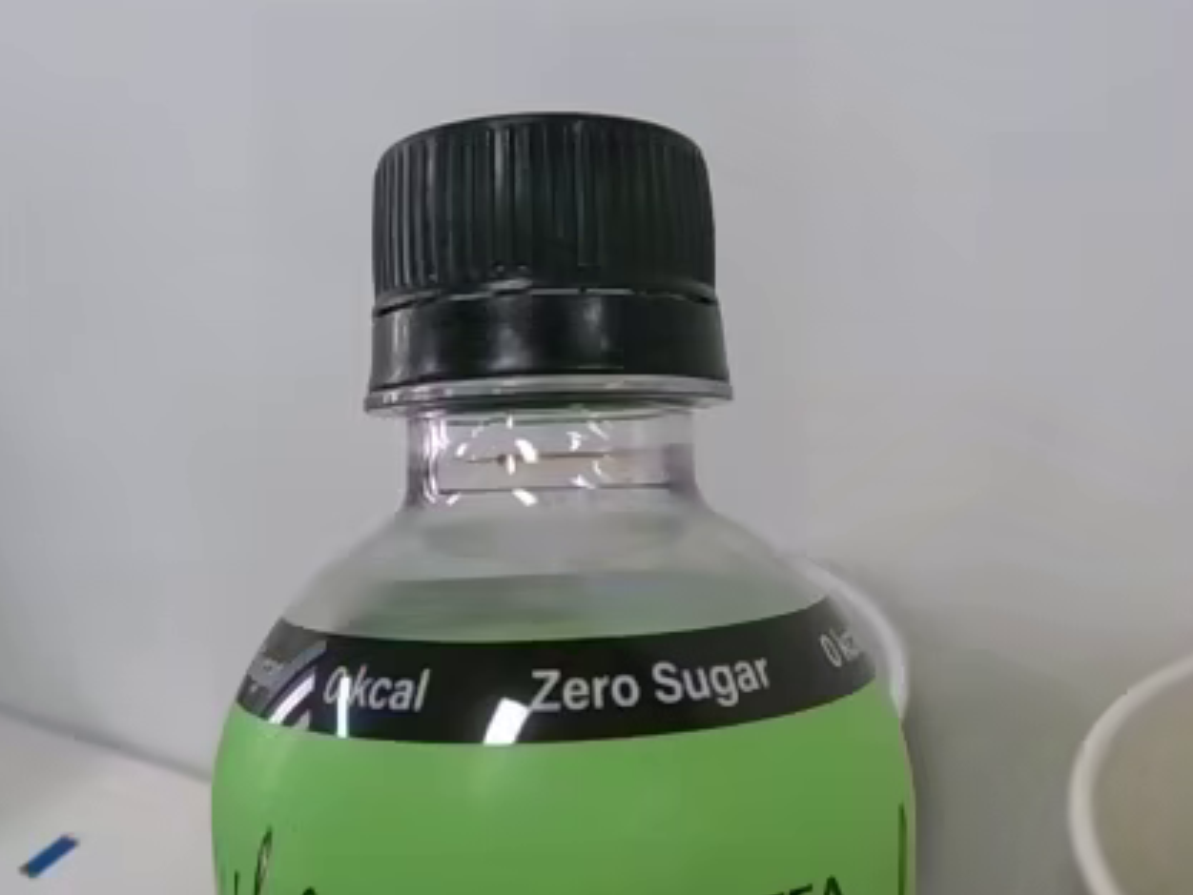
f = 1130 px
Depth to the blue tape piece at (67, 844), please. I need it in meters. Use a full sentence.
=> The camera is separated from the blue tape piece at (67, 844) by 0.722 metres.
